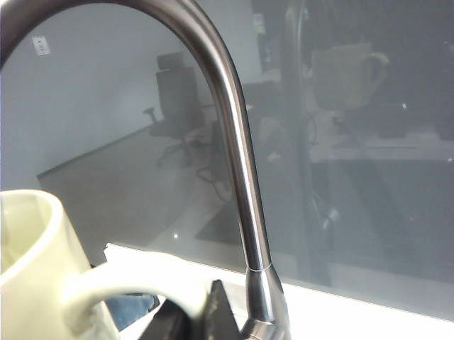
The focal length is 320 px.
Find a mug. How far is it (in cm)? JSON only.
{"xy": [349, 71], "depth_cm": 26.8}
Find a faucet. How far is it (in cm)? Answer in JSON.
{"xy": [267, 324], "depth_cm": 31.2}
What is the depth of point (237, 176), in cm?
27.3
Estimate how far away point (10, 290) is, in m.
0.069
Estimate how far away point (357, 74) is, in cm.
26.6
